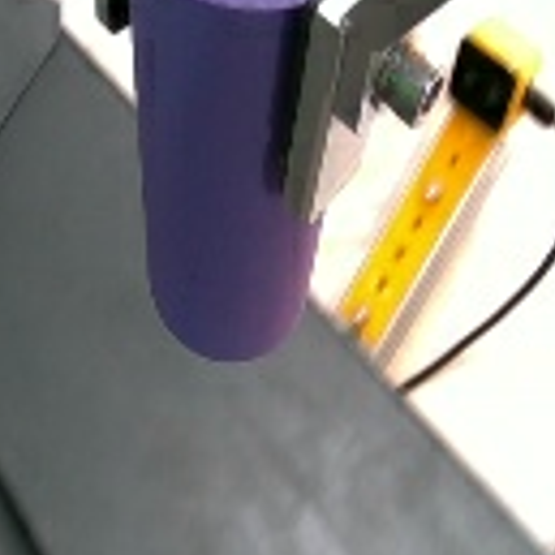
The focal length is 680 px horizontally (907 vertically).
Which is more close to camera, point (x=217, y=62) or point (x=204, y=539)? -> Point (x=217, y=62).
Check whether the distance from the camera to point (x=514, y=88) exceeds 200 mm. Yes or no? -> Yes.
how far away is point (x=552, y=62) from the camera in this shot
[millimetres] -> 485 mm.
For this image, is point (x=509, y=96) less than 900 mm away from the camera? Yes or no? -> Yes.
ok so point (x=281, y=212) and point (x=299, y=462), which one is further away from the camera in this shot -> Point (x=299, y=462).
What is the distance between point (x=281, y=212) and point (x=217, y=62), measured point to point, in millimetres? -> 36 mm.
